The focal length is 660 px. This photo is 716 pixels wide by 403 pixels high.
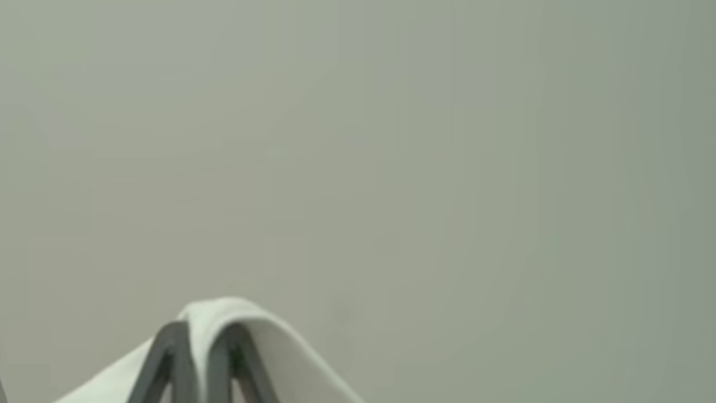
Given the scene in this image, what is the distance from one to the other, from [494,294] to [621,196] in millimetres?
113

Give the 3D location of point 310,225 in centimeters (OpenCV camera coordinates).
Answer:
(-3.6, 1.8, 51.5)

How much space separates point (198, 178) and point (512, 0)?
25.1cm

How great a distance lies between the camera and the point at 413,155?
523mm

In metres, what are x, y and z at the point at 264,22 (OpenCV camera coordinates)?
(-0.067, -0.128, 0.492)

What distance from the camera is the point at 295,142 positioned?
0.506 m

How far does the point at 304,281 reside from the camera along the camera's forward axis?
1.703ft

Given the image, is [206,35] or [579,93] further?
[579,93]

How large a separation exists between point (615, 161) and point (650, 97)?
0.049 meters

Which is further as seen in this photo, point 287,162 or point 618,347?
point 618,347

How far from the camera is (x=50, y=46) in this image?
464 millimetres

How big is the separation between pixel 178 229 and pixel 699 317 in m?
0.404

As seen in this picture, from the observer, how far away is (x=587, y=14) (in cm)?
53.5

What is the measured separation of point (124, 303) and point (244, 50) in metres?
0.212

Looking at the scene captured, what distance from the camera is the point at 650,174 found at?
55.8cm

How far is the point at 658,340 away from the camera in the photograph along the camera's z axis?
0.577m

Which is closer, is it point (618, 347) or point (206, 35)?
point (206, 35)

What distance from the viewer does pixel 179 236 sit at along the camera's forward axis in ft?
1.633

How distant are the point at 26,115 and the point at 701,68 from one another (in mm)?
487

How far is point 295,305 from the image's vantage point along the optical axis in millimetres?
519

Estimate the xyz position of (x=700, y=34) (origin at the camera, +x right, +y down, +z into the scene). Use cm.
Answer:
(23.1, -11.3, 55.2)
